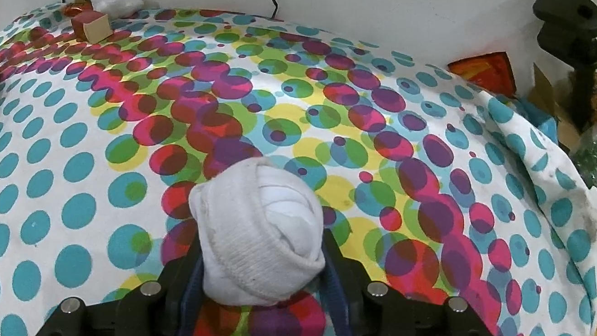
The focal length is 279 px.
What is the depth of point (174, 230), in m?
0.129
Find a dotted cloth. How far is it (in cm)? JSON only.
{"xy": [40, 210], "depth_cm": 13.0}
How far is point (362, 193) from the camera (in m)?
0.145
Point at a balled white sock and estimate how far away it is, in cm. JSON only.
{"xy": [261, 242], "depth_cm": 8.9}
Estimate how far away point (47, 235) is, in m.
0.121
